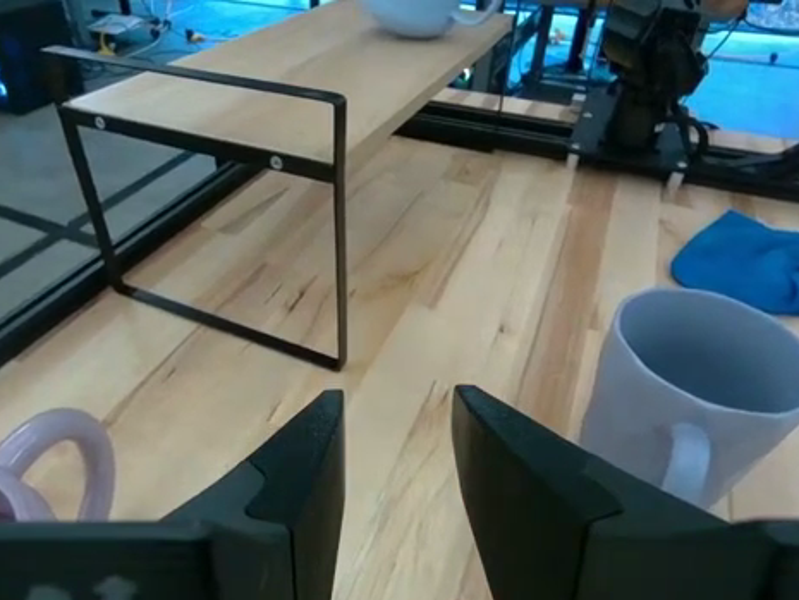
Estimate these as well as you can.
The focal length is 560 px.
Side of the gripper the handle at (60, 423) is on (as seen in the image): left
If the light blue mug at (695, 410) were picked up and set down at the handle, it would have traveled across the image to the left.
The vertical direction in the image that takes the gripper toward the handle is down.
